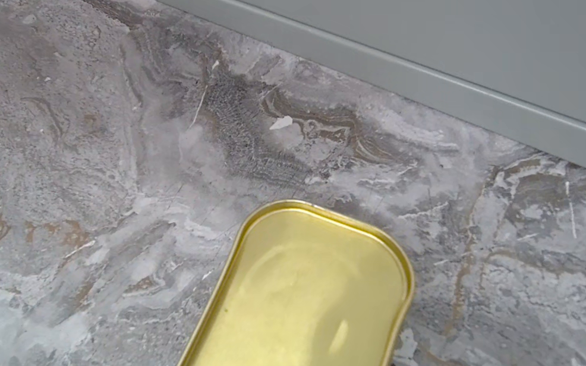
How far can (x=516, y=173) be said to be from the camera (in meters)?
0.190

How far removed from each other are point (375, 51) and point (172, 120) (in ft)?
0.374

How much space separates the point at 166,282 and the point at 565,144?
18.5cm

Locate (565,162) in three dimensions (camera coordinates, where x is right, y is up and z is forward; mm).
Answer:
(123, 9, 191)

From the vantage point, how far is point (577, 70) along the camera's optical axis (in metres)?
0.161

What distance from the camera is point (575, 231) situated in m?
0.174

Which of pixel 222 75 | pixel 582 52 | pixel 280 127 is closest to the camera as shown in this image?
pixel 582 52

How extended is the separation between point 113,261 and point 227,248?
0.054 m

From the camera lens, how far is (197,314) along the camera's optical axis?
0.165 metres

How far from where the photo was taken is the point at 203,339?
0.366ft

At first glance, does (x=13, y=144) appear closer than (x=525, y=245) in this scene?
No

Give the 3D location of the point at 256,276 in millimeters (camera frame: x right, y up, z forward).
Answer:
(-12, -27, 120)

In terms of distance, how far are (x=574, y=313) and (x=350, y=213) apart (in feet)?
0.298

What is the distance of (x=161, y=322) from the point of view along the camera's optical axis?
0.536 ft

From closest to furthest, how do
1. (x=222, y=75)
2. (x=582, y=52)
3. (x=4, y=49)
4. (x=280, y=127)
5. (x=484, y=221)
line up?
1. (x=582, y=52)
2. (x=484, y=221)
3. (x=280, y=127)
4. (x=222, y=75)
5. (x=4, y=49)

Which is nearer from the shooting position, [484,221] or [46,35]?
[484,221]

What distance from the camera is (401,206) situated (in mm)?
184

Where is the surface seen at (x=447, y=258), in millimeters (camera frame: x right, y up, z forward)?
(64, -30, 171)

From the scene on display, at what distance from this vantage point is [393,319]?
0.370 ft

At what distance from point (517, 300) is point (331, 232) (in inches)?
3.48

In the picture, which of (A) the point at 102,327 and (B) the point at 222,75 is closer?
(A) the point at 102,327

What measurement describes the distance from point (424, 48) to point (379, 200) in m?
0.069

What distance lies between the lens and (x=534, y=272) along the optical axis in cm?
16.6
